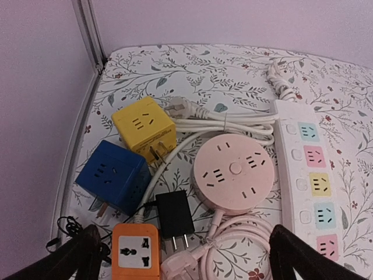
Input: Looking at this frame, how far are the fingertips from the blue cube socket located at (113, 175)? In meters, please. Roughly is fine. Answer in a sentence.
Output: Right now, the blue cube socket located at (113, 175) is 0.12 m from the gripper tips.
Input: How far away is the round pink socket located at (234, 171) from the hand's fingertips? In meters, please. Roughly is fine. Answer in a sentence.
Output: From the fingertips, the distance to the round pink socket located at (234, 171) comes to 0.14 m.
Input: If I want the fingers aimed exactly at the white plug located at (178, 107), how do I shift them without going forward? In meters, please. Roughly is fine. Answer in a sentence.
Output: Relative to where the gripper currently aims, the white plug located at (178, 107) lies 0.01 m left and 0.01 m up.
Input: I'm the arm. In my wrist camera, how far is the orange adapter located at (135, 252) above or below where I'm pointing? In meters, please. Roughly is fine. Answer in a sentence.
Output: In the gripper frame, the vertical correction needed to align with the orange adapter located at (135, 252) is 0.09 m down.
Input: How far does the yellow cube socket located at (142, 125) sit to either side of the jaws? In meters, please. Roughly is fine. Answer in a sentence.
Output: The left/right gap between the gripper fingers and the yellow cube socket located at (142, 125) measures 0.05 m left.
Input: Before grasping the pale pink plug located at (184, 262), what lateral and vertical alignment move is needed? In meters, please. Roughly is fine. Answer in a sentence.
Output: Lining the jaws up with the pale pink plug located at (184, 262) requires a translation of 0.00 m left and 0.09 m down.
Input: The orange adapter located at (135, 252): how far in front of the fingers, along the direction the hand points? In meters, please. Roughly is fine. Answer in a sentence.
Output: The approach depth from the fingertips to the orange adapter located at (135, 252) is about 0.05 m.
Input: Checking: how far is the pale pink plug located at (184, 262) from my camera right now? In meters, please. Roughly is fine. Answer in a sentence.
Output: The camera is separated from the pale pink plug located at (184, 262) by 0.17 m.
